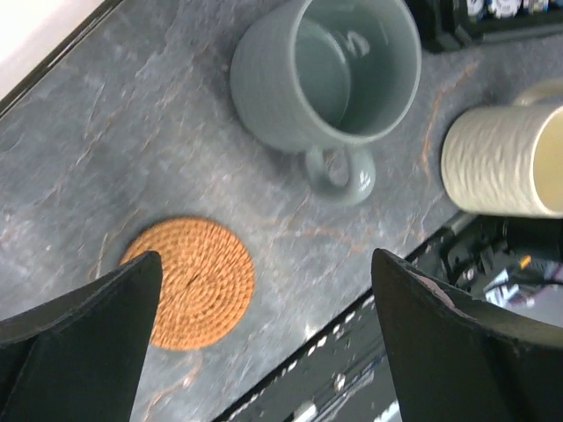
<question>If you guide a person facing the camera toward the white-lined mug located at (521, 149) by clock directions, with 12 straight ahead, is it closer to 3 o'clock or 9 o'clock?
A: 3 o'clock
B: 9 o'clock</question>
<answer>B: 9 o'clock</answer>
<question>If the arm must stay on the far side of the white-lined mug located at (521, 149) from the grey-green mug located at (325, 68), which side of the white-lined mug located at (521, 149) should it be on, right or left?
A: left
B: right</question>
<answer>B: right</answer>
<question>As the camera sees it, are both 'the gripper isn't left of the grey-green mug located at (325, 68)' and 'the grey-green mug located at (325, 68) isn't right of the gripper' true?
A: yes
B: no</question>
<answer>B: no</answer>
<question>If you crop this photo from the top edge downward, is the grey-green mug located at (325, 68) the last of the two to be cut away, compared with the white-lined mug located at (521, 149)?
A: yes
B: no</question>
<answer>B: no</answer>
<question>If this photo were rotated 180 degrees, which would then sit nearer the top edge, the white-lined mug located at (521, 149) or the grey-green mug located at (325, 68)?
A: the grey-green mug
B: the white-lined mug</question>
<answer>B: the white-lined mug</answer>
